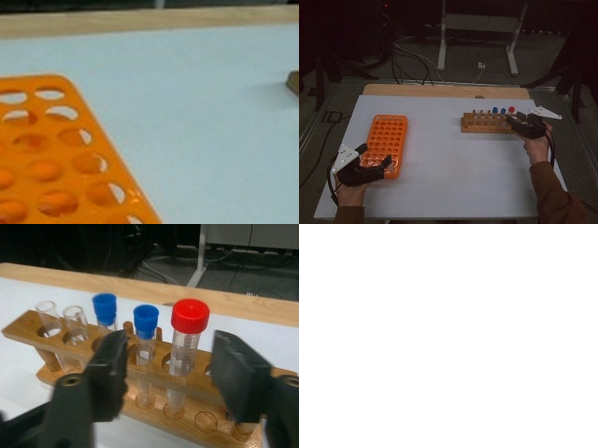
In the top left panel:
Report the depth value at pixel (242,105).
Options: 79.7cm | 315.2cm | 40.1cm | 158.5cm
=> 40.1cm
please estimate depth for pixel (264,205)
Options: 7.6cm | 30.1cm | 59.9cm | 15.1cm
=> 30.1cm
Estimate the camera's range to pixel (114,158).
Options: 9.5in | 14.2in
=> 9.5in
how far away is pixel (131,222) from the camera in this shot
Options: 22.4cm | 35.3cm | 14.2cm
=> 22.4cm
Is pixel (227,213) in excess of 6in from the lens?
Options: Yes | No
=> Yes
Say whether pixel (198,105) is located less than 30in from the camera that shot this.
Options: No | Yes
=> Yes
